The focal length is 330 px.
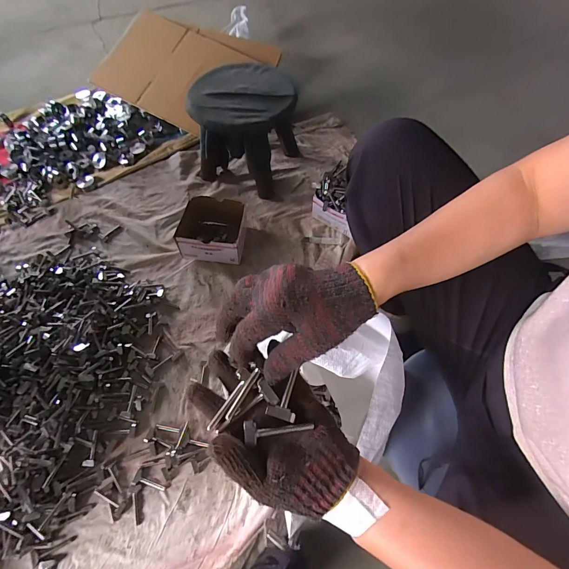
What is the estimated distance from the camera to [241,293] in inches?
11.96

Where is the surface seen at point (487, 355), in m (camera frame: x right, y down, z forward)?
(0.245, 0.085, 0.402)

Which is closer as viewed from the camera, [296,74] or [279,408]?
[279,408]

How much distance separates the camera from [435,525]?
0.26 metres

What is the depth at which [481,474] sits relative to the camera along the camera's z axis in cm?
34.7

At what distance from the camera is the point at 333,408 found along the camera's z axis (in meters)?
0.61

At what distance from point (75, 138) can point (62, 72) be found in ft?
1.84

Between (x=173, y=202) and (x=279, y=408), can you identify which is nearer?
(x=279, y=408)

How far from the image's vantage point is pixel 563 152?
282 mm

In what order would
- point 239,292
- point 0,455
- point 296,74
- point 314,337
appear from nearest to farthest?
1. point 314,337
2. point 239,292
3. point 0,455
4. point 296,74

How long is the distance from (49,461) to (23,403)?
132 mm

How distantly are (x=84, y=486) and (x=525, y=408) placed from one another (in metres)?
0.68

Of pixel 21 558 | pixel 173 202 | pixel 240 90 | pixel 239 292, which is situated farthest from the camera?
pixel 173 202

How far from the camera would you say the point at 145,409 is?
0.66m

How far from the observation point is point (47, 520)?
56.2 centimetres

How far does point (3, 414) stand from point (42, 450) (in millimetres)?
131

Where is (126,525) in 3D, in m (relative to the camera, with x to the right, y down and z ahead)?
(-0.268, 0.409, 0.567)

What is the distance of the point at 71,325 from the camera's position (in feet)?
2.29

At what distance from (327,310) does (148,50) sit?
4.406 feet

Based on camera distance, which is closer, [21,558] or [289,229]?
[21,558]

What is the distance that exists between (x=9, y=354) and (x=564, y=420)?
2.956 feet

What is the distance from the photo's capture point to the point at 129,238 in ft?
2.86

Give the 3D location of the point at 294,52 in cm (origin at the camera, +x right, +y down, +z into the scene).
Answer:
(3.9, -87.6, 125.7)
